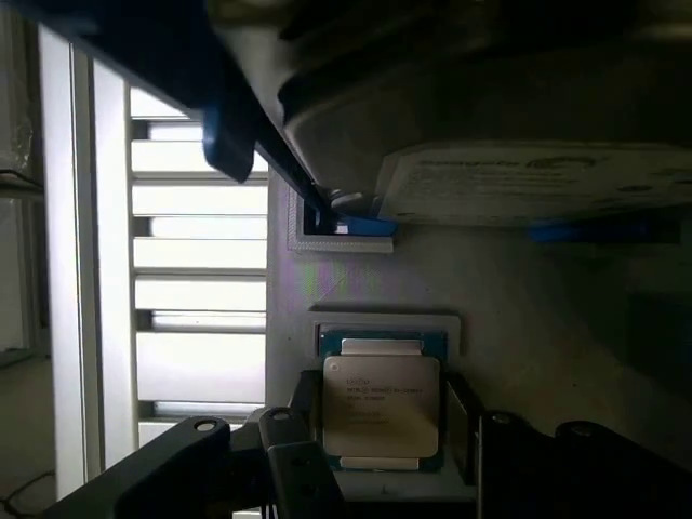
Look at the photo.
From the point at 38,377, how far is the cpu at 382,407 in centimeters?
121.9 centimeters
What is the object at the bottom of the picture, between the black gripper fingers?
It is a computer processor chip.
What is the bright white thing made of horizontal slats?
It is a louvered panel, like a shutter or vent.
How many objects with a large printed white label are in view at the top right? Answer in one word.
One
